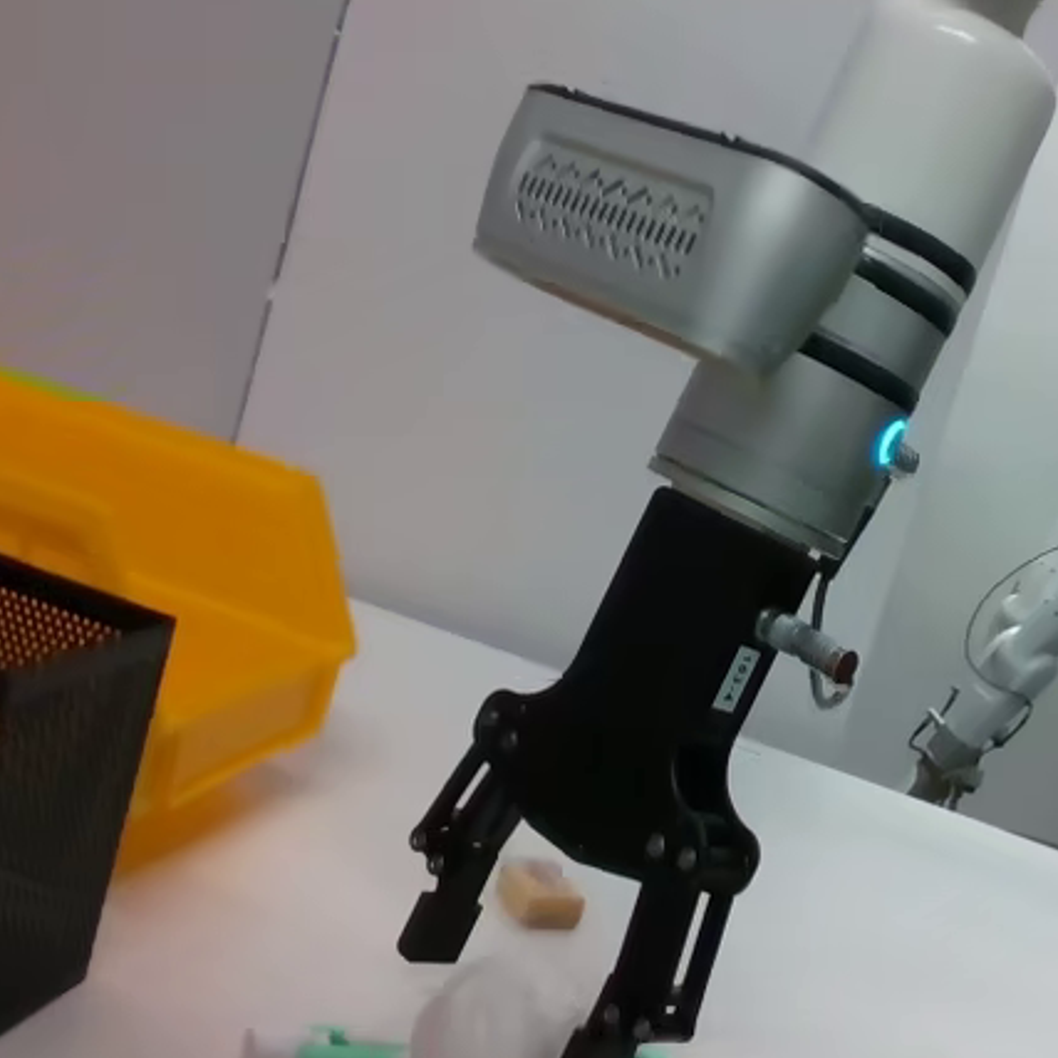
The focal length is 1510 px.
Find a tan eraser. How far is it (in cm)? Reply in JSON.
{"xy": [538, 893], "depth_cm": 54.4}
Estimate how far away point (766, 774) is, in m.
0.796
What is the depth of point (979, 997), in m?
0.605
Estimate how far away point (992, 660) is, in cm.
205.9
